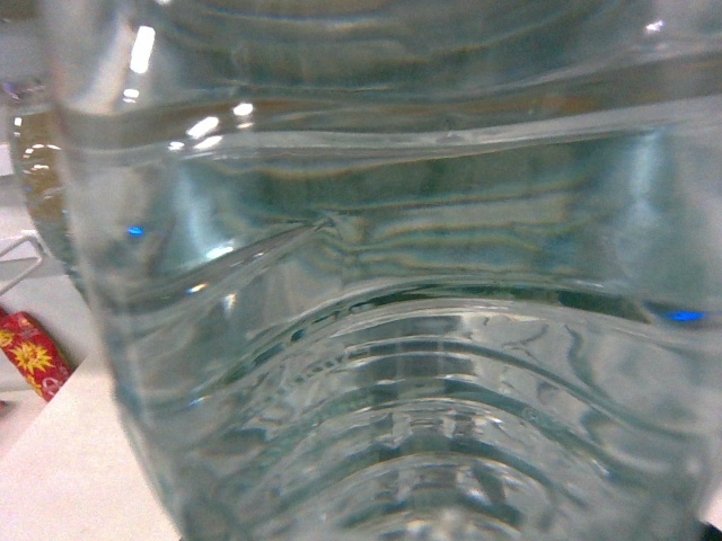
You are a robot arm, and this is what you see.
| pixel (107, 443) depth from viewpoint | 290 mm |
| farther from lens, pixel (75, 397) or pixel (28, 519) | pixel (75, 397) |
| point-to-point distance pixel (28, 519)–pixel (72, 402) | 90 mm |
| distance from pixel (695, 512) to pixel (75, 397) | 382 mm |
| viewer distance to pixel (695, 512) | 185 mm |
